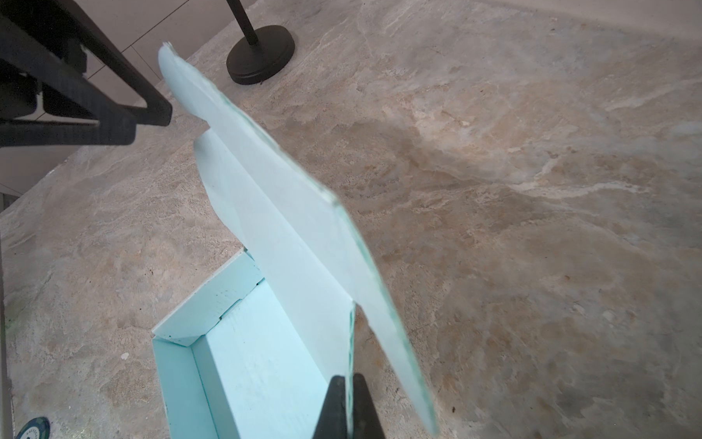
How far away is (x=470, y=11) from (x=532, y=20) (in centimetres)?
7.7

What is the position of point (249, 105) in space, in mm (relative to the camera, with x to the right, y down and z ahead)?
(-151, -155, 395)

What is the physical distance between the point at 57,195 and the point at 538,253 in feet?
2.184

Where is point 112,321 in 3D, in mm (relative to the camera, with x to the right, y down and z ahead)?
(-266, 105, 275)

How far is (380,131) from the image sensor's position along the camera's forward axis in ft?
1.016

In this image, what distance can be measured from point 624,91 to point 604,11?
0.416 feet

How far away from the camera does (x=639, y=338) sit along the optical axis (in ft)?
0.567

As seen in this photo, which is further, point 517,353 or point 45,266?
point 45,266

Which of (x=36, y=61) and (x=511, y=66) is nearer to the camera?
(x=36, y=61)

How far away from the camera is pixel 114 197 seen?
0.377 m

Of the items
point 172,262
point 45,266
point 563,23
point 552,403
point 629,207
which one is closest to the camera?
point 552,403

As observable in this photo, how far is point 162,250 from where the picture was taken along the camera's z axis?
1.001 feet

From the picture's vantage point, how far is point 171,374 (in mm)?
199

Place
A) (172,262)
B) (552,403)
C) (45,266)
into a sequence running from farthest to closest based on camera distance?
(45,266)
(172,262)
(552,403)

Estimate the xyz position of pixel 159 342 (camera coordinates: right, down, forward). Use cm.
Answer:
(-15.9, 9.6, 20.6)

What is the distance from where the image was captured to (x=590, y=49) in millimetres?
294

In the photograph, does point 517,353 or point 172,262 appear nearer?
point 517,353

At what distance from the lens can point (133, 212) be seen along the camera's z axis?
13.82 inches

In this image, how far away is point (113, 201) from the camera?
1.225 ft

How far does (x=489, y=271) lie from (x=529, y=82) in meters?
0.204

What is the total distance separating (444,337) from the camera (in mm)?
196

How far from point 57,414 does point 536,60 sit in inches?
23.79

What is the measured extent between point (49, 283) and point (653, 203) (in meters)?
0.646
